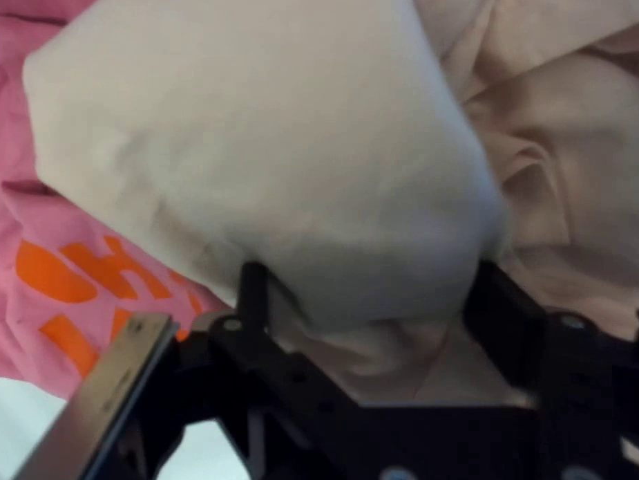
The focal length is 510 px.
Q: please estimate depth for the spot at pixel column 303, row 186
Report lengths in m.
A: 0.137 meters.
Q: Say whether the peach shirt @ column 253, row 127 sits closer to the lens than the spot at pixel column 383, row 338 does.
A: Yes
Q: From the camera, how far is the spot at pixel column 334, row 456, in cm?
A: Around 7.4 centimeters.
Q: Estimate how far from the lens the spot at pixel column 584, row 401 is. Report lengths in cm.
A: About 8.9 centimeters from the camera.
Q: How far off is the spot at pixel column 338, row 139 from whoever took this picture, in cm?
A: Depth: 13.3 centimeters.
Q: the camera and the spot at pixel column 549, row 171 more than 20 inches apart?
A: No
